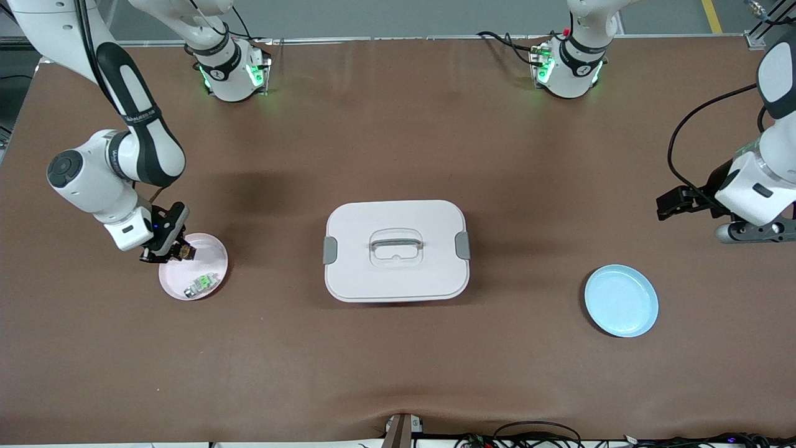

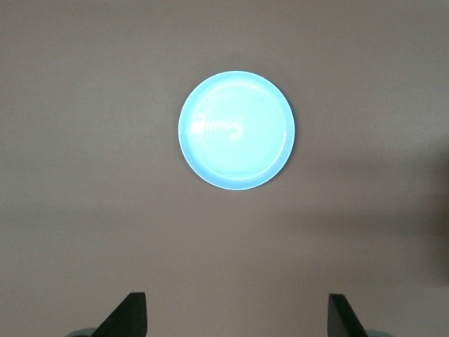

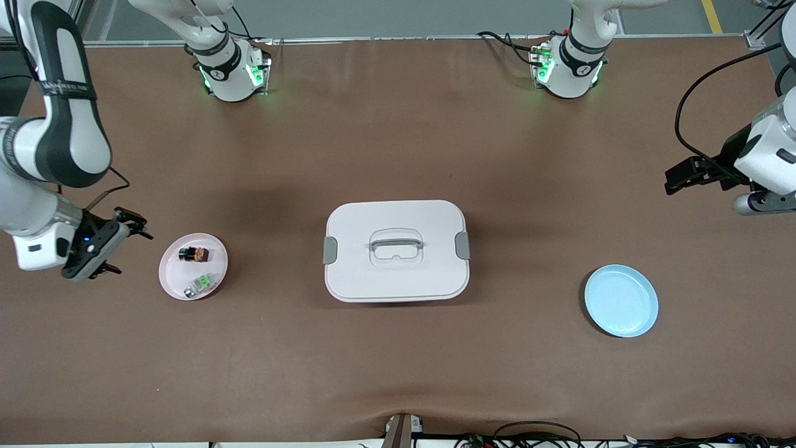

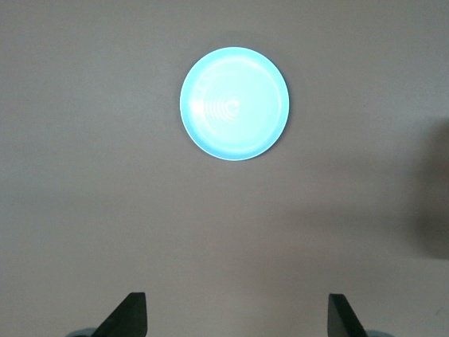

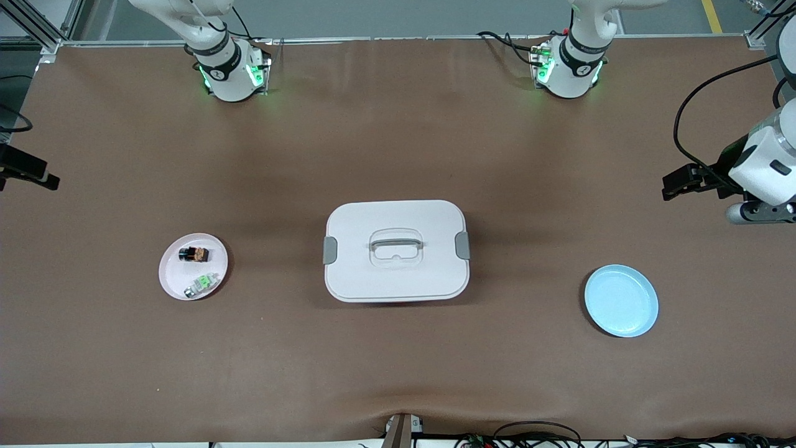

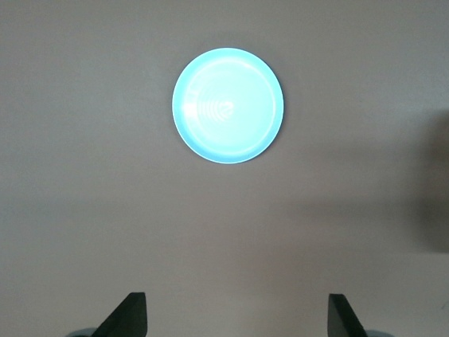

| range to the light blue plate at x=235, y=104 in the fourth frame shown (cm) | 53.3 |
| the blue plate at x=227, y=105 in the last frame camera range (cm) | 52.2 |
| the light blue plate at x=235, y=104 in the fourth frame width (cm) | 18.8 |
